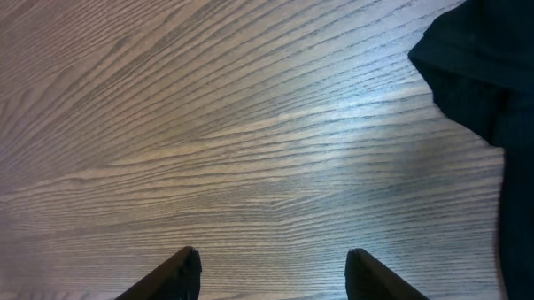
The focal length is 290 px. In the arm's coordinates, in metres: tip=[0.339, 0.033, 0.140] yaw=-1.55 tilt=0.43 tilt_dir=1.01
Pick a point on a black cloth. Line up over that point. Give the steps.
Black cloth: pixel (483, 56)
Going straight down, the gripper lands at: (339, 168)
Offset right in the image ~ 0.083 m
Offset up in the image ~ 0.080 m
Image right, in the arm's axes = (cos(yaw), sin(yaw)) = (cos(-1.55), sin(-1.55)) = (0.021, -1.000)
Image up, in the arm's axes = (-sin(yaw), cos(yaw)) = (1.000, 0.021)
Move = offset right * image right + offset up * image up = 0.083 * (0.021, -1.000) + 0.080 * (1.000, 0.021) = (0.082, -0.081) m
Goal = tip + move = (0.339, 0.033) + (0.082, -0.081) = (0.421, -0.048) m
Length of the move = sqrt(0.082**2 + (-0.081)**2) = 0.115 m
Lined up before the move (within 0.02 m)? 0.115 >= 0.02, so no
